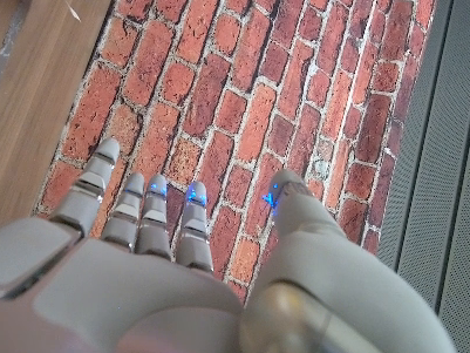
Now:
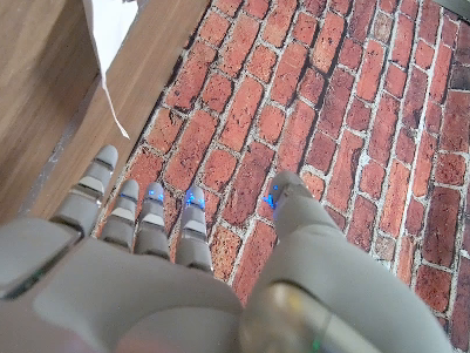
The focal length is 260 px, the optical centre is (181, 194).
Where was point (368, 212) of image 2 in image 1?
[313, 119]
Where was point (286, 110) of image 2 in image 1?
[242, 20]
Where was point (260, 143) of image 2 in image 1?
[217, 55]
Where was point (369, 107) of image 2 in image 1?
[321, 16]
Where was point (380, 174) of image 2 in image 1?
[325, 83]
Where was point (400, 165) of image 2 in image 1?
[343, 75]
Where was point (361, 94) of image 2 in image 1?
[314, 2]
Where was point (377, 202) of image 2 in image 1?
[321, 110]
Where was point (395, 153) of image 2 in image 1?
[340, 62]
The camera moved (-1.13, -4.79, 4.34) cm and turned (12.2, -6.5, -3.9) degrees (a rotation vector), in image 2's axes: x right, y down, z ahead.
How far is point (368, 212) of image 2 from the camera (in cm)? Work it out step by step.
Same point in image 1: (313, 119)
Lens distortion: small, but non-square pixels can throw off triangulation
Estimated depth ~ 58.1 cm
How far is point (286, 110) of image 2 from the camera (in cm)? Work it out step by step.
Same point in image 1: (242, 20)
Lens distortion: small, but non-square pixels can throw off triangulation
Estimated depth ~ 60.4 cm
